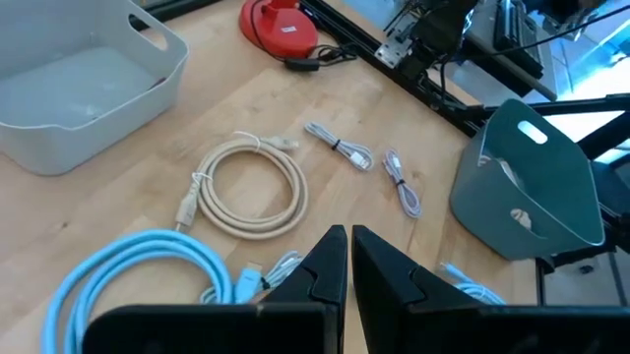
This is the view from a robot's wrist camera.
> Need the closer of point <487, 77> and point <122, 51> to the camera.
point <122, 51>
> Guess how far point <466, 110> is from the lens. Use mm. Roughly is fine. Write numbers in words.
six hundred seventy-four millimetres
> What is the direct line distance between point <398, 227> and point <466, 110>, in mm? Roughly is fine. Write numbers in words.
three hundred sixty-six millimetres
